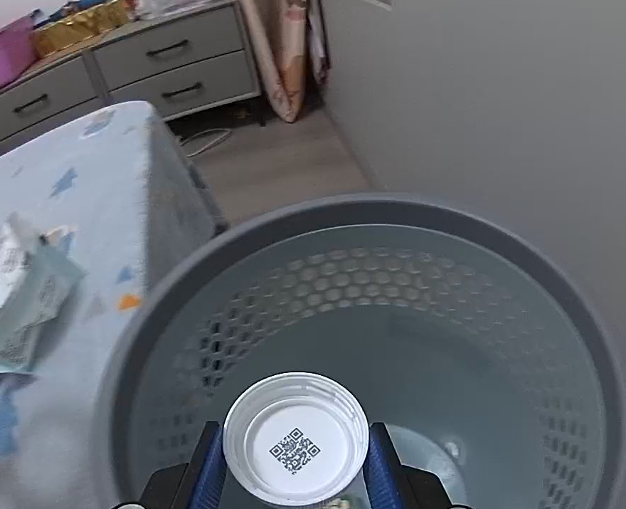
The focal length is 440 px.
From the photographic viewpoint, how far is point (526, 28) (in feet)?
1.13

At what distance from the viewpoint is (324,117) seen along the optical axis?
142.1 cm

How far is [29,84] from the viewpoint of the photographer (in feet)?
3.56

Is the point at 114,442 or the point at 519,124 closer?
the point at 114,442

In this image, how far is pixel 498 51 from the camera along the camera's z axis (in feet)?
1.32

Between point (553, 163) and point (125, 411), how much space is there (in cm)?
40.8

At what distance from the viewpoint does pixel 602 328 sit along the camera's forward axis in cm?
17.7

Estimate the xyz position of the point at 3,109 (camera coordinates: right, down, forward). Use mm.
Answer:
(-974, -513, 1094)

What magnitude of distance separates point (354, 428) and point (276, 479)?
1.04 inches

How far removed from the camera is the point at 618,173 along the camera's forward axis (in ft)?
0.93

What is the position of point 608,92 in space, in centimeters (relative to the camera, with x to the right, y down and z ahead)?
(22.8, -13.6, 26.8)

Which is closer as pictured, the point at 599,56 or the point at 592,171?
the point at 599,56

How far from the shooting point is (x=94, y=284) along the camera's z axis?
292mm

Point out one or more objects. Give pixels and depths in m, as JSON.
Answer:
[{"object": "white round lid", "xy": [297, 438], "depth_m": 0.116}, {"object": "pale blue wrapper", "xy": [23, 303], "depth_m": 0.235}, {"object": "open grey basket", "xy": [365, 287], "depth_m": 0.309}]

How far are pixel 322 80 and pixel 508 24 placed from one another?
3.402ft

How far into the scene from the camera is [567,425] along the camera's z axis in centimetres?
19.7

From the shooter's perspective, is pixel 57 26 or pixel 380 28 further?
pixel 57 26

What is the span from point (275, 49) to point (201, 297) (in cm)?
127.6
